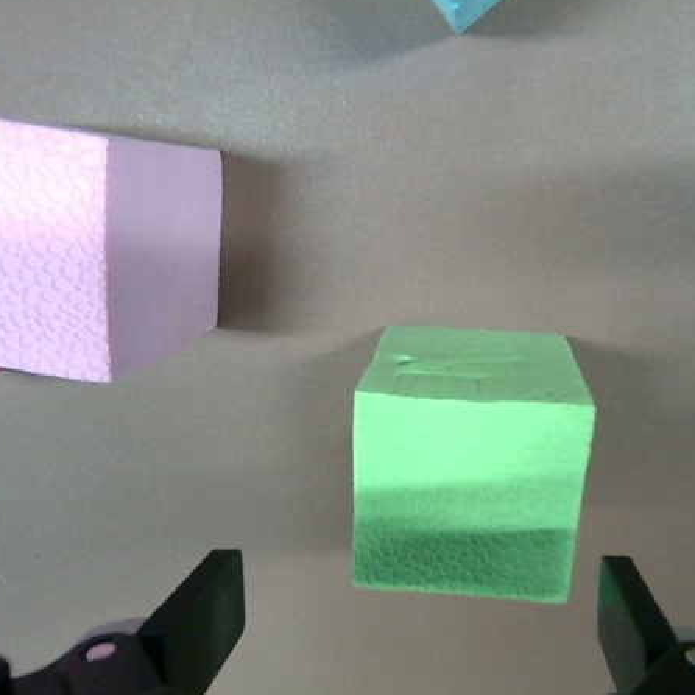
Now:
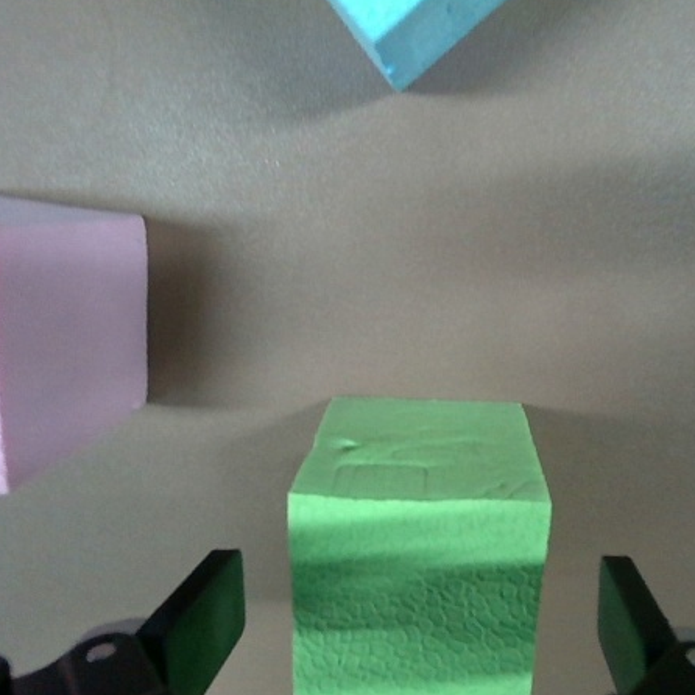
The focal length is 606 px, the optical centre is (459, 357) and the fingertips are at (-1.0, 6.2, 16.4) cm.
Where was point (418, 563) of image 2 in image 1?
[471, 460]
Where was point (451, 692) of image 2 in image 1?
[495, 584]
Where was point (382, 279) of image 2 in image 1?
[437, 214]
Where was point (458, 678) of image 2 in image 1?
[503, 571]
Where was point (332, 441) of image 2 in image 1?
[391, 356]
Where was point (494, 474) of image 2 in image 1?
[542, 384]
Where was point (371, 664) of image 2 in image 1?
[424, 556]
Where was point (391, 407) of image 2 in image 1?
[443, 333]
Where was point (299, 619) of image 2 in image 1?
[361, 508]
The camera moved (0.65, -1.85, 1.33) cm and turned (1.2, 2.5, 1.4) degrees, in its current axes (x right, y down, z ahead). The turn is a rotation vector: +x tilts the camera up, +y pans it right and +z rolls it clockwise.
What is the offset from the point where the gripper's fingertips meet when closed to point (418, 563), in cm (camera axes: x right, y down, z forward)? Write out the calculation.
Same point in image 1: (471, 460)
Lens distortion: small
With the camera's turn undone = (471, 460) rotated by (-1.2, -2.5, -1.4) degrees = (447, 473)
Disparity in y = 473 − 563 = -90 px
Pixels from centre = 473 − 357 = 116 px
Depth = (focal length × move down − pixels from centre × move ahead) / disparity = (606 × (-1.85) − 116 × 1.33) / (-90) = (-1121.1 − 154.28) / (-90) = -1275.38 / (-90) = 14.2 cm
Right of the camera = (x − centre x) × depth / focal length = (418 − 459) × 14.2 / 606 = -1.0 cm
Down from the camera = (y − centre y) × depth / focal length = (563 − 357) × 14.2 / 606 = 4.8 cm
Offset = (right, down, depth) − fingertips = (-1.0, 4.8, 14.2) − (-1.0, 6.2, 16.4) = (0.0, -1.4, -2.2) cm
Between the fingers? maybe
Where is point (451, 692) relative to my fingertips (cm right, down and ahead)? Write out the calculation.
Same point in image 1: (495, 584)
Lens distortion: small
With the camera's turn undone = (495, 584) rotated by (-1.2, -2.5, -1.4) degrees = (474, 598)
Disparity in y = 598 − 692 = -94 px
Pixels from centre = 598 − 357 = 241 px
Depth = (focal length × move down − pixels from centre × move ahead) / disparity = (606 × (-1.85) − 241 × 1.33) / (-94) = (-1121.1 − 320.53) / (-94) = -1441.63 / (-94) = 15.3 cm
Right of the camera = (x − centre x) × depth / focal length = (451 − 459) × 15.3 / 606 = -0.2 cm
Down from the camera = (y − centre y) × depth / focal length = (692 − 357) × 15.3 / 606 = 8.5 cm
Offset = (right, down, depth) − fingertips = (-0.2, 8.5, 15.3) − (-1.0, 6.2, 16.4) = (0.8, 2.3, -1.1) cm
Between the fingers? no
